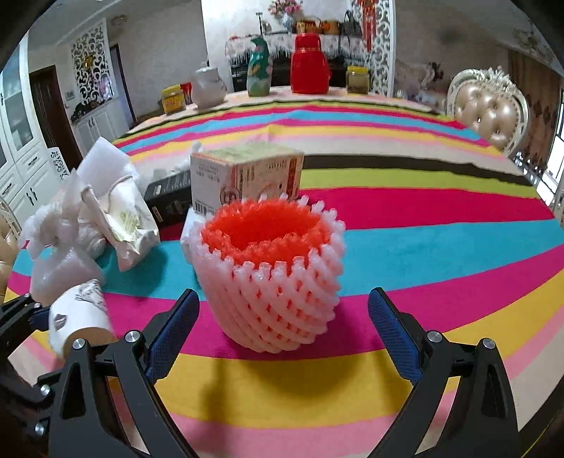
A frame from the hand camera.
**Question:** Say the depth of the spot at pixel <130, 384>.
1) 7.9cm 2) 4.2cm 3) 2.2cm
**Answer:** 2

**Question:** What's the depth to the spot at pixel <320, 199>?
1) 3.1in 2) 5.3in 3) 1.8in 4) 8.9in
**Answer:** 4

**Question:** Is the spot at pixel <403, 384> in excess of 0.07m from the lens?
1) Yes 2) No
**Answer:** 1

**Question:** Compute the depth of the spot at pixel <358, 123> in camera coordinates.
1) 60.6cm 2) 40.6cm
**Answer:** 2

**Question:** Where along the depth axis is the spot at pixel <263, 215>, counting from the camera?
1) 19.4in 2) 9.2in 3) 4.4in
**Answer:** 3

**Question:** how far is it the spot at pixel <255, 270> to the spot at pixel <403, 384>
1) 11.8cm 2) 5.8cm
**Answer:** 1

